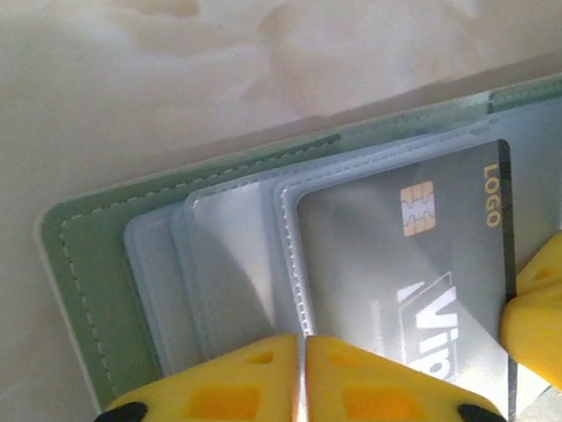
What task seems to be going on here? A card seems to be being put into or taken out of a clear sleeve in a card holder.
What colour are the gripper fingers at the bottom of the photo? The gripper fingers are yellow.
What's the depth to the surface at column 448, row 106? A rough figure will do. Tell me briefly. In camera coordinates, the surface at column 448, row 106 has a depth of 11 centimeters.
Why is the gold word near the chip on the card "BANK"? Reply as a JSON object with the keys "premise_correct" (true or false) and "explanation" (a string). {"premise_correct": false, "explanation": "The gold word near the chip is \"LOGO\", not \"BANK\"."}
